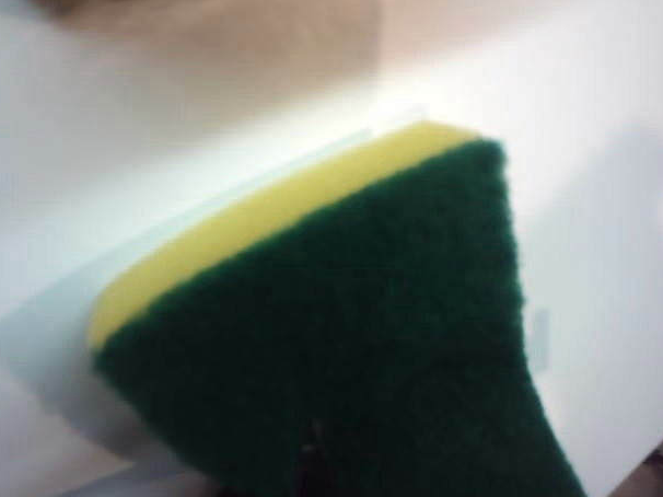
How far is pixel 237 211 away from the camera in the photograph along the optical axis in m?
0.090

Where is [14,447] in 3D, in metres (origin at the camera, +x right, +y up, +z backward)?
(-0.053, -0.033, -0.084)

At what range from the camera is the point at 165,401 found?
76 millimetres

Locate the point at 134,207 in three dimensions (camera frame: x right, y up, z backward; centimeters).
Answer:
(-3.4, 0.7, -8.7)

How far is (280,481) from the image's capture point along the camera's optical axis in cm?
8.4

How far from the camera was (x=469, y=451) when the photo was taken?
0.098 m

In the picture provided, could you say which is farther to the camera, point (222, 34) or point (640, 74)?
point (640, 74)

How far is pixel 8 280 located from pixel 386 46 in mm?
82

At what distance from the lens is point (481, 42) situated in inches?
4.48

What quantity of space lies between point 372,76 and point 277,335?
0.057 metres

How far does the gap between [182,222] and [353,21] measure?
0.052m

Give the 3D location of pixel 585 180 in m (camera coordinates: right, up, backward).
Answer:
(0.069, 0.019, -0.135)

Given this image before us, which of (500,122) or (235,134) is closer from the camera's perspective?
(235,134)

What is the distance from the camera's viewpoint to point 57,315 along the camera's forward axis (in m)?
0.084

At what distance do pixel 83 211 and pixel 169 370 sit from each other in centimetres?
3.1

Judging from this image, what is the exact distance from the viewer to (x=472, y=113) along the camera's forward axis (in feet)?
0.378

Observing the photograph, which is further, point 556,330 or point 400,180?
point 556,330

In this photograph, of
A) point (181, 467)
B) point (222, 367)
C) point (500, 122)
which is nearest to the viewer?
point (222, 367)

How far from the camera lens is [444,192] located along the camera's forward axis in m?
0.089

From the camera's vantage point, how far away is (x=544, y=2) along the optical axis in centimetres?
12.0

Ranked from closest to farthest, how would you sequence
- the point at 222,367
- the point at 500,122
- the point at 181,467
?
the point at 222,367 → the point at 181,467 → the point at 500,122

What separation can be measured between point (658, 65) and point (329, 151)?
107mm

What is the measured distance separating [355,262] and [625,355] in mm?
115
